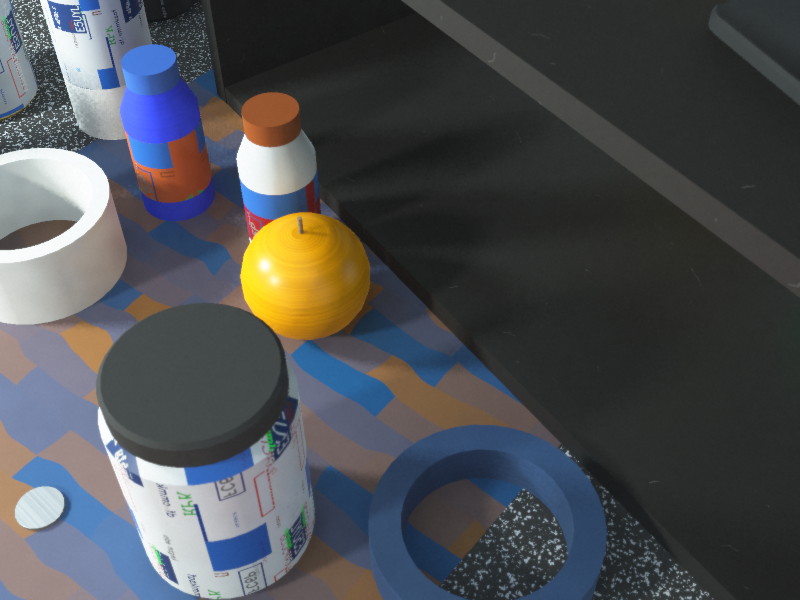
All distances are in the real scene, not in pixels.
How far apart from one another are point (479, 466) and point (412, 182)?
0.674 ft

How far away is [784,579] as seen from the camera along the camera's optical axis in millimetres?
435

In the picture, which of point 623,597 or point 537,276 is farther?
point 537,276

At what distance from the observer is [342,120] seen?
2.159 feet

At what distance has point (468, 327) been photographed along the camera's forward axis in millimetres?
535

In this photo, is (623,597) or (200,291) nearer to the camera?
(623,597)

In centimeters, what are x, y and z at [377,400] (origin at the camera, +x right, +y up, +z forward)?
(-1.2, -5.2, 51.9)

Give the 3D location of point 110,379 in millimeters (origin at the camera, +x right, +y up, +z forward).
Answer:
(-110, -30, 381)

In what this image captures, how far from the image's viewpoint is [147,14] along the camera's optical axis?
2.473 feet

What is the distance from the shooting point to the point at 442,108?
0.666m

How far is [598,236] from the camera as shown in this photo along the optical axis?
1.908ft

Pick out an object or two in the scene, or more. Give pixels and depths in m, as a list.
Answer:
- coin (40, 508): 0.475 m
- bottle (165, 135): 0.567 m

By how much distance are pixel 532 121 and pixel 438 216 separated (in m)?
0.111

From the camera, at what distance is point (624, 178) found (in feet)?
2.021

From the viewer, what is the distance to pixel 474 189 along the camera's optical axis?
24.03 inches

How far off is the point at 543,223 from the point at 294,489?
0.248 m

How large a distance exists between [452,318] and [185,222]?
0.599 ft

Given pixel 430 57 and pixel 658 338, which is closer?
pixel 658 338
